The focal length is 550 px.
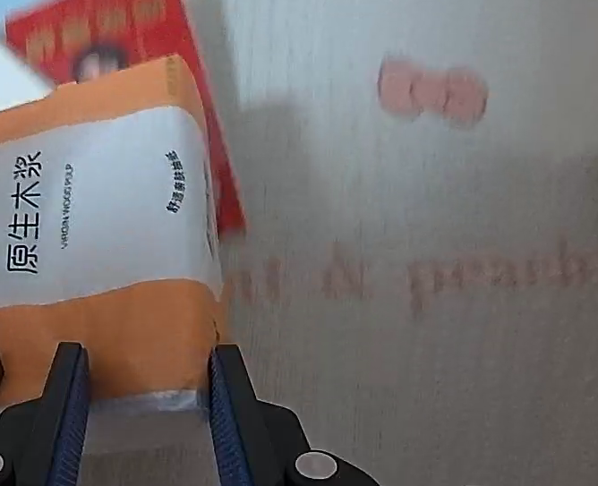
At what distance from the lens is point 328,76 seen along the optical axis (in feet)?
0.854

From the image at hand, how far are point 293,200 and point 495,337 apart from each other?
10.0 cm

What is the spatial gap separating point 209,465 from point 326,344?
0.061m

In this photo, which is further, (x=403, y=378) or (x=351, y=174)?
(x=351, y=174)

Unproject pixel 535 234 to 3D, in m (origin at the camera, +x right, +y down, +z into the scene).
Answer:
(0.104, -0.003, 0.223)

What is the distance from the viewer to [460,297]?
21.2cm

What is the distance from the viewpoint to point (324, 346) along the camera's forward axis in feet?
0.665

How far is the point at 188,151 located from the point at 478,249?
13.1 cm

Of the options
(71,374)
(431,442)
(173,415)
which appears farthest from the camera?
(431,442)

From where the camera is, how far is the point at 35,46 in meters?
0.234

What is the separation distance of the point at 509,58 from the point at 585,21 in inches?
2.92

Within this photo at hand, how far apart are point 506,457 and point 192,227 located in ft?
0.466

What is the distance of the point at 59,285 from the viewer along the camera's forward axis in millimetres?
130

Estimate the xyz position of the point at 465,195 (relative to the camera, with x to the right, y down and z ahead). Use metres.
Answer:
(0.073, -0.019, 0.232)

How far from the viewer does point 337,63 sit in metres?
0.264

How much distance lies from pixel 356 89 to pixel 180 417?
7.25 inches

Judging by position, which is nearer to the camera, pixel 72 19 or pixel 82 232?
pixel 82 232

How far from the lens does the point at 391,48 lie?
10.57 inches

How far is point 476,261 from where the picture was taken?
218mm

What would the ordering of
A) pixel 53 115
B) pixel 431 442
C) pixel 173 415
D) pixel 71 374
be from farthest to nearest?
pixel 431 442 > pixel 53 115 > pixel 173 415 > pixel 71 374

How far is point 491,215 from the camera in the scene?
0.228 metres

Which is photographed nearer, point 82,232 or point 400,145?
point 82,232

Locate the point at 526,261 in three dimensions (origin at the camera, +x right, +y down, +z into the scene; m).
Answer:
(0.097, 0.008, 0.218)
